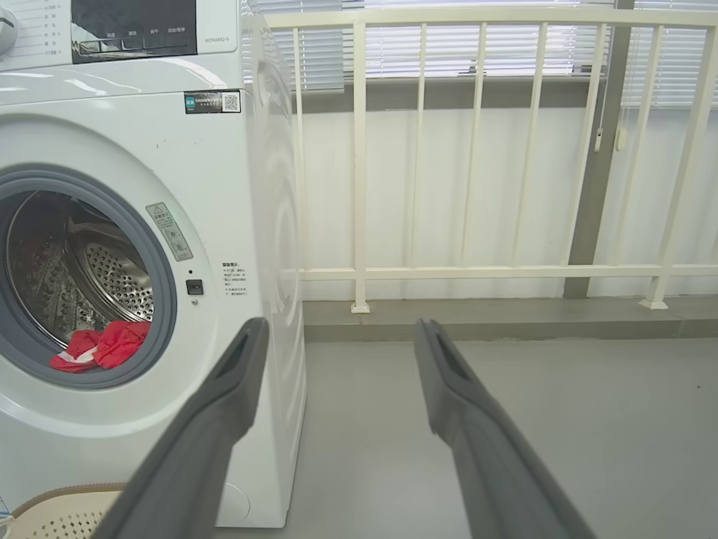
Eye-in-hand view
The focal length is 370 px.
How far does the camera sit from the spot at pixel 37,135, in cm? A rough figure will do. 43
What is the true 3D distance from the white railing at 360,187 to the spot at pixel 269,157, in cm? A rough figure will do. 85
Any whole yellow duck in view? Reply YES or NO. NO
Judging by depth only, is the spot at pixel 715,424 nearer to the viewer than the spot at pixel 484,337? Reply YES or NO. YES
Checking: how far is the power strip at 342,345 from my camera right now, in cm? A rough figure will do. no power strip in view
